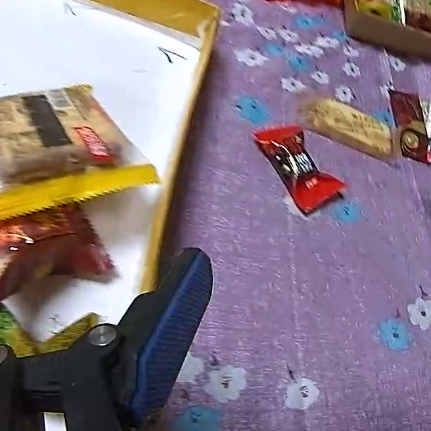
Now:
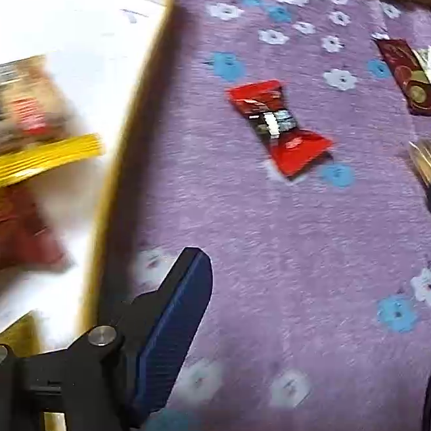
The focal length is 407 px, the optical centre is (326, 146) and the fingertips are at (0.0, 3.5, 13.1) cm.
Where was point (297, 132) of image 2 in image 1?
[314, 174]
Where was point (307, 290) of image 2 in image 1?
[318, 309]
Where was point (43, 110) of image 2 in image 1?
[102, 139]
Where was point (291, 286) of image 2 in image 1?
[305, 306]
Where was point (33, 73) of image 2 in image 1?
[86, 102]
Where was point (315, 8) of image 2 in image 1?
[329, 59]
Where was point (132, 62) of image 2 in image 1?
[175, 101]
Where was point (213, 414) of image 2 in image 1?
[236, 411]
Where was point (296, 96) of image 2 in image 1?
[312, 140]
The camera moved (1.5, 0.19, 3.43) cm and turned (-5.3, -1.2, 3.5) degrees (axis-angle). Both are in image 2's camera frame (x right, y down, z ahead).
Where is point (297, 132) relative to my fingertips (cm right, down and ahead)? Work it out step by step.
In image 1: (314, 174)
Lens distortion: small
With the camera's turn undone = (314, 174) rotated by (5.3, 1.2, -3.5) degrees = (323, 137)
Disparity in x = 323 - 297 = 26 px
Pixels from centre = 323 - 326 = -3 px
Depth = (focal length * move right - pixels from centre * move ahead) / disparity = (407 * 1.5 - (-3) * 3.43) / 26 = (610.5 - (-10.29)) / 26 = 620.79 / 26 = 23.9 cm
Right of the camera = (x - centre x) * depth / focal length = (297 - 326) * 23.9 / 407 = -1.7 cm
Down from the camera = (y - centre y) * depth / focal length = (132 - 146) * 23.9 / 407 = -0.8 cm
Offset = (right, down, depth) - fingertips = (-1.7, -0.8, 23.9) - (0.0, 3.5, 13.1) = (-1.7, -4.3, 10.8) cm
Between the fingers? no
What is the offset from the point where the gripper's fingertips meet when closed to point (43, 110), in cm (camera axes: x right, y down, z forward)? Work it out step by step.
In image 1: (102, 139)
Lens distortion: too large to triangulate
Depth: about 13.8 cm
Right of the camera: about -11.7 cm
Down from the camera: about -1.5 cm
Offset = (right, down, depth) - fingertips = (-11.7, -1.5, 13.8) - (0.0, 3.5, 13.1) = (-11.7, -5.0, 0.7) cm
Between the fingers? no
